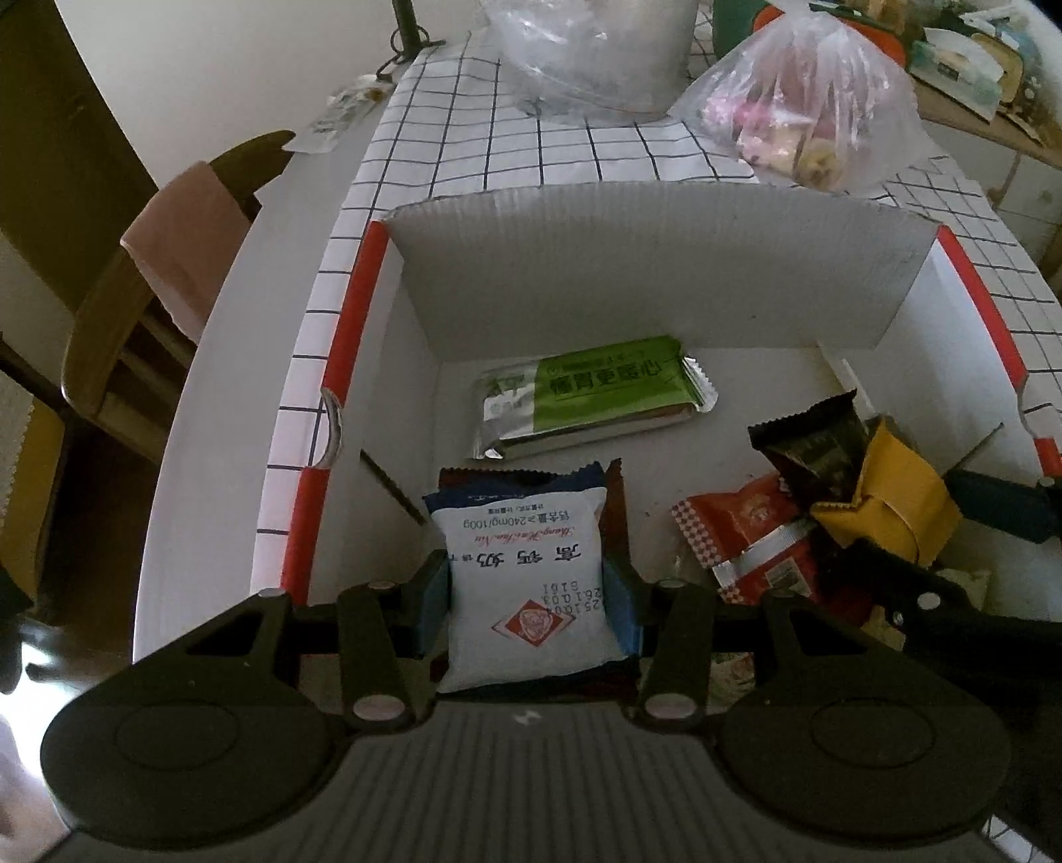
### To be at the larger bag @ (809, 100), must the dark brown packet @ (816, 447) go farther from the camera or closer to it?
farther

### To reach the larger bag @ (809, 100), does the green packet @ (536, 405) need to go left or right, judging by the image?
right

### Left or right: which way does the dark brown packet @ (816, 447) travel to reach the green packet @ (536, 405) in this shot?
left

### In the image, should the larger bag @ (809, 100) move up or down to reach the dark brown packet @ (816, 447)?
down

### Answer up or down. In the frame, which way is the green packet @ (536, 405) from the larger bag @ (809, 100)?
down

